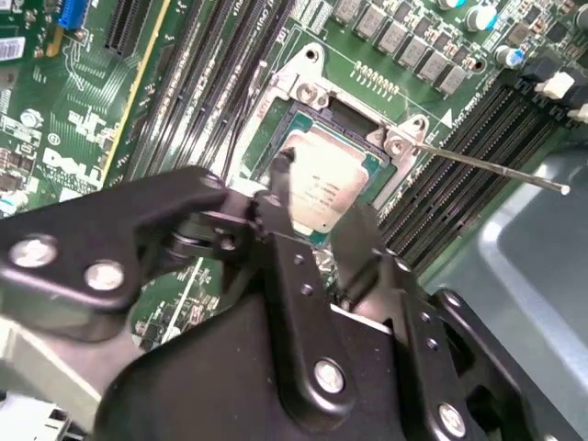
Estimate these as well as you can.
**Between the point at 548,24 and the point at 284,238, what's closest to the camera? Tell me briefly.**
The point at 284,238, I think.

**Who's farther from the camera here, the point at 138,161 or the point at 562,293? Answer in a sentence.**
The point at 138,161 lies farther out.

**What distance is the point at 412,188 from the camera at? Tell me briefly.**
Estimated at 0.175 m.

**Range to the point at 526,127? Answer in a sentence.**
It's about 0.159 m away.

**Estimate the camera's range to the point at 222,178. Tell me briefly.**
Roughly 0.170 m.

